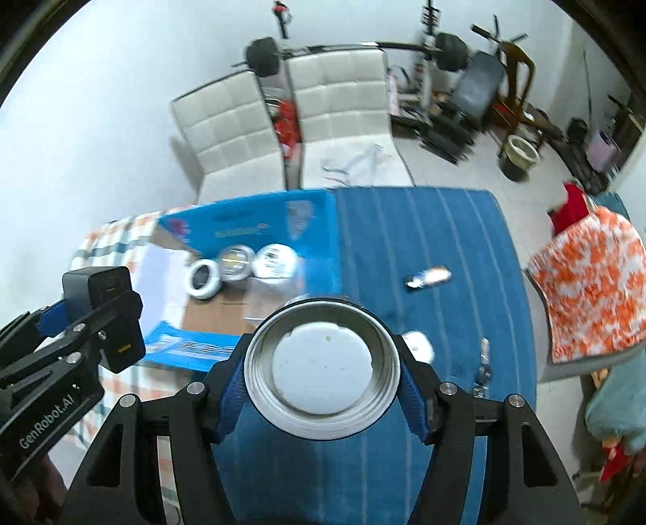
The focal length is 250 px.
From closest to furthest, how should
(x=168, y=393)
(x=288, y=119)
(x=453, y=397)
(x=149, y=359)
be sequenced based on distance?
(x=453, y=397)
(x=149, y=359)
(x=168, y=393)
(x=288, y=119)

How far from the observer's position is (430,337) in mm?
352

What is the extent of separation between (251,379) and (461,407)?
8.0cm

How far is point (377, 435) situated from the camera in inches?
11.96

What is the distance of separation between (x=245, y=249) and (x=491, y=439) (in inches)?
15.69

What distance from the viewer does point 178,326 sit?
407mm

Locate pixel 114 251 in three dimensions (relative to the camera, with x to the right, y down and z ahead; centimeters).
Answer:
(-57.5, -6.3, 51.2)

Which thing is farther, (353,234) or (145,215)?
(145,215)

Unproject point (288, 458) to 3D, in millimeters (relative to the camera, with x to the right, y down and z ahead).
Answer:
(-51, 284, 305)

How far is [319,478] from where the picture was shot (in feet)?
0.934

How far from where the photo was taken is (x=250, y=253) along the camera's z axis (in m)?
0.393

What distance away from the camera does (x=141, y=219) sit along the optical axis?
22.01 inches

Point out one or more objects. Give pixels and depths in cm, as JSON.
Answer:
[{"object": "round tin lid", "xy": [323, 359], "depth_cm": 9.5}]

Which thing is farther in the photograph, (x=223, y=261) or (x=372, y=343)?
(x=223, y=261)

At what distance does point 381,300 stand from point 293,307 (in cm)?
30.9

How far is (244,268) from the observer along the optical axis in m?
0.383

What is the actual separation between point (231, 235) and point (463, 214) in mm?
446

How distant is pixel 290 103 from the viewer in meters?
1.552
